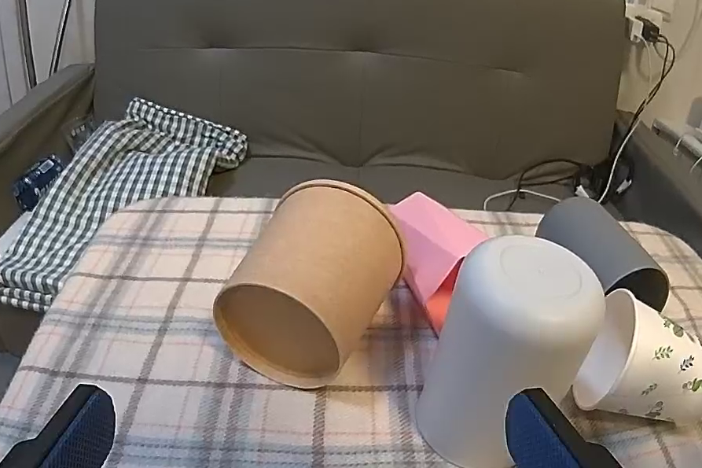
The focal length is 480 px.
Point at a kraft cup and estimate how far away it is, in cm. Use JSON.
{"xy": [297, 306], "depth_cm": 21.7}
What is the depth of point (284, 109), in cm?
94.5
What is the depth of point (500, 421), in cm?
19.2
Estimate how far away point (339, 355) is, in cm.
22.4
